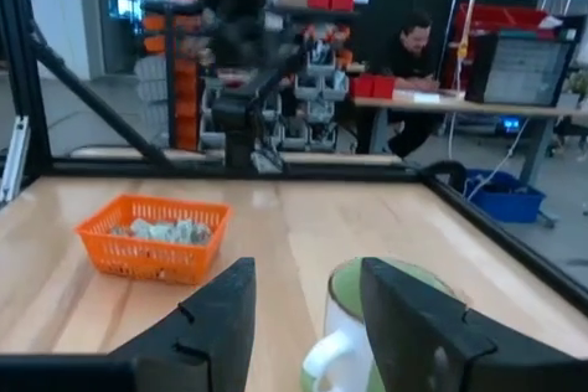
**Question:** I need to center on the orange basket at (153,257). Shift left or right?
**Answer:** left

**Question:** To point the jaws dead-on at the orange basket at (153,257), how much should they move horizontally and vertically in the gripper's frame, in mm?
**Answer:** left: 133 mm; down: 145 mm

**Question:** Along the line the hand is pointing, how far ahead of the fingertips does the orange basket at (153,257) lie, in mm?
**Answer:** ~283 mm

